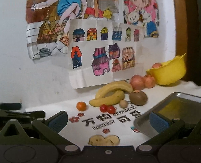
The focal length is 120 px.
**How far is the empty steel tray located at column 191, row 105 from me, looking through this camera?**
I'd estimate 14.4 in.

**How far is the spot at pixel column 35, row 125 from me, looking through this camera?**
I'd estimate 3.0 in.

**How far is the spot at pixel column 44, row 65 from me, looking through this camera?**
I'd estimate 16.2 in.

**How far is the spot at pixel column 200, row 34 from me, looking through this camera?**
I'd estimate 24.5 in.

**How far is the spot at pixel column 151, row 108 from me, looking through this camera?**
I'd estimate 14.5 in.

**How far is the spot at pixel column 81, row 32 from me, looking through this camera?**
I'd estimate 17.2 in.

